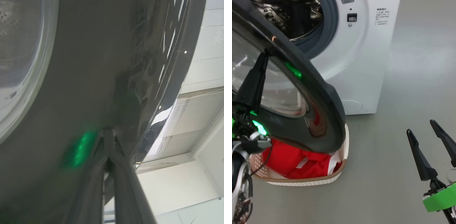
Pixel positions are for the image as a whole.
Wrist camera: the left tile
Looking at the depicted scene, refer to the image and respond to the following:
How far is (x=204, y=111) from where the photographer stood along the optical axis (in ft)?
6.740

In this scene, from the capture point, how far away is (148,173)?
2668mm

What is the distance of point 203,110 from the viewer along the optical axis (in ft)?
6.696

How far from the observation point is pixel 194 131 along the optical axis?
238.8 cm

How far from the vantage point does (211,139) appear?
2404 millimetres

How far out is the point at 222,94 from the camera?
1857 mm

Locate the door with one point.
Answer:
[84, 77]

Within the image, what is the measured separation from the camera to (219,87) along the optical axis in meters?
1.748
